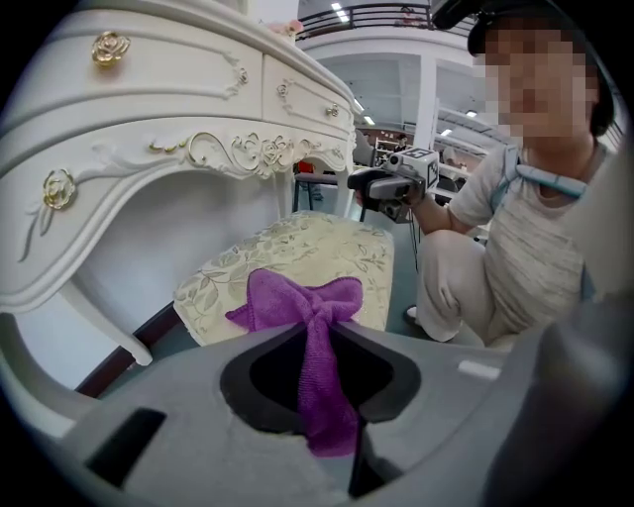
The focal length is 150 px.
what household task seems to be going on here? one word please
cleaning
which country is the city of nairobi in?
kenya
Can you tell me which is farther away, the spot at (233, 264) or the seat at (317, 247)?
It's the seat at (317, 247).
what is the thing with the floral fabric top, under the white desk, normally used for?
it's normally used for sitting on.
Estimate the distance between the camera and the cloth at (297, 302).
About 4.8 inches from the camera.
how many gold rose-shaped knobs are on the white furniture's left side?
two
